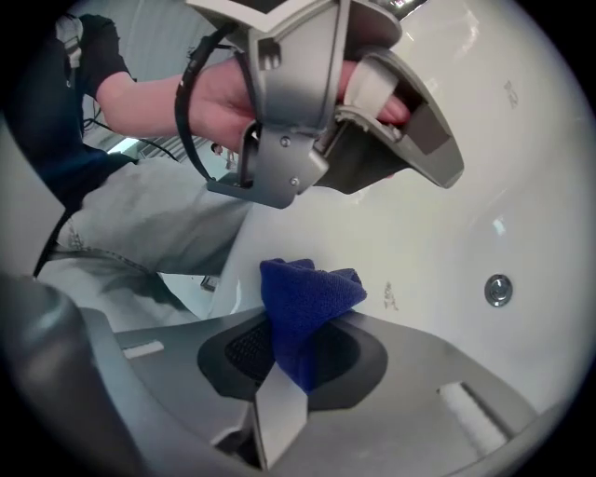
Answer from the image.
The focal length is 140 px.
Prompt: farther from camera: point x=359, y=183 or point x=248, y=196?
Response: point x=359, y=183

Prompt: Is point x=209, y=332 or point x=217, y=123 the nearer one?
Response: point x=209, y=332

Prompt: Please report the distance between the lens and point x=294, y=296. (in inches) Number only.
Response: 2.5

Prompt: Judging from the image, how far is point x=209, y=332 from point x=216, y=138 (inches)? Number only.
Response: 5.3

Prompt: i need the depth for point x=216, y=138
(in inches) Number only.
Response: 3.7

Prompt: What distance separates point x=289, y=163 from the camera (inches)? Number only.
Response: 3.4

